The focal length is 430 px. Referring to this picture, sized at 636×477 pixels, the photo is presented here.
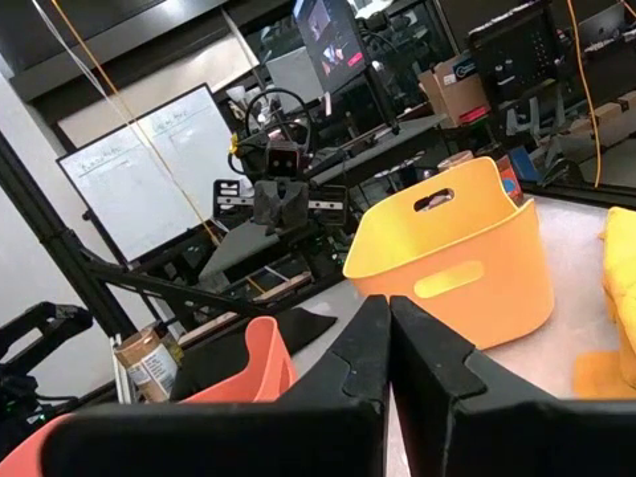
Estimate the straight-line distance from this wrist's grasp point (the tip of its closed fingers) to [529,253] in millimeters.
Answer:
290

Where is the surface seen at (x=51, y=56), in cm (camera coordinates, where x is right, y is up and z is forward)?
(-202.8, 139.0, 341.7)

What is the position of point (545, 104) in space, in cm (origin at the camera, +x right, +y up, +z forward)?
(155.3, 91.9, 281.5)

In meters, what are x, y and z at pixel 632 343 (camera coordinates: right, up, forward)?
(0.192, -0.064, 0.245)

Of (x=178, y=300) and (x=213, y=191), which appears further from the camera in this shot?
(x=178, y=300)

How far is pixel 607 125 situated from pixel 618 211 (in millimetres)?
3299

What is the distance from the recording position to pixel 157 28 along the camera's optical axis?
12.334ft

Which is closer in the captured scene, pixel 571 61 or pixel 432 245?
pixel 432 245

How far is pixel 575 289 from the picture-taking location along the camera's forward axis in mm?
404

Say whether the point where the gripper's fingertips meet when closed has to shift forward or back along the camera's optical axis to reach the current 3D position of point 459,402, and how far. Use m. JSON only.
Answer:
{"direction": "back", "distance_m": 0.052}

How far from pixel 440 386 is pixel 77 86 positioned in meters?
4.182

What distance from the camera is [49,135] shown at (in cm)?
352.0

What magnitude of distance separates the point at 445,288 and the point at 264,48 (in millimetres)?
3938

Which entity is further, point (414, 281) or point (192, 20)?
point (192, 20)

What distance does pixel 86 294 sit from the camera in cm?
73.0

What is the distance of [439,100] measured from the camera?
2.466 metres

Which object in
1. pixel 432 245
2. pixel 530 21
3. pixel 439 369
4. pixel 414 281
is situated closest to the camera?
pixel 439 369

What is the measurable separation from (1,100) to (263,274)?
318.9 cm

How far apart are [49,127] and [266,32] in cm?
194.4

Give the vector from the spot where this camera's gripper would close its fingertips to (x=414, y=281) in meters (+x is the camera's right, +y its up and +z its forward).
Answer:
(0.063, -0.017, 0.250)

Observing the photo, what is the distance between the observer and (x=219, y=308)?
796mm

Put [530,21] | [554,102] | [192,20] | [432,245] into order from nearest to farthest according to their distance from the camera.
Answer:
[432,245], [530,21], [554,102], [192,20]

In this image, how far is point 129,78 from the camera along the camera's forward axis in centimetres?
380.9

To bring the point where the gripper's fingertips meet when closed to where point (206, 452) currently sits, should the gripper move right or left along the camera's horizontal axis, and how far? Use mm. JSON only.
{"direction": "left", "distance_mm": 28}

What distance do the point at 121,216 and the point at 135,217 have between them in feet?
0.346

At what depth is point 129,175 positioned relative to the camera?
11.047ft

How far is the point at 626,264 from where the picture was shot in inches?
13.24
